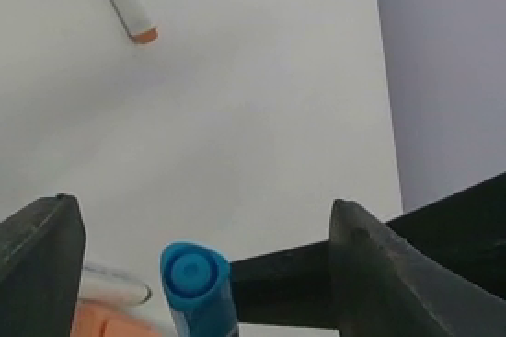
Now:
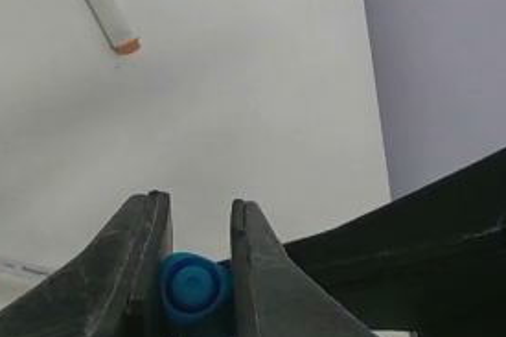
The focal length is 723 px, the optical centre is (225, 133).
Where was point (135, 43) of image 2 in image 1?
[153, 32]
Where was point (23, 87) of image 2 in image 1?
[42, 76]
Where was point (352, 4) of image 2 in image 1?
out of view
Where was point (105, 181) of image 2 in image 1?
[123, 171]
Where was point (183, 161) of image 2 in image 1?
[198, 151]
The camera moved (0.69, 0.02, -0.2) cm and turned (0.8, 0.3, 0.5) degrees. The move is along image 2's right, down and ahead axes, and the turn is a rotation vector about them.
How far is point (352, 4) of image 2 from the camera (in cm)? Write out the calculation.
In image 1: out of view, so can't triangulate
Estimated depth ≈ 65.6 cm
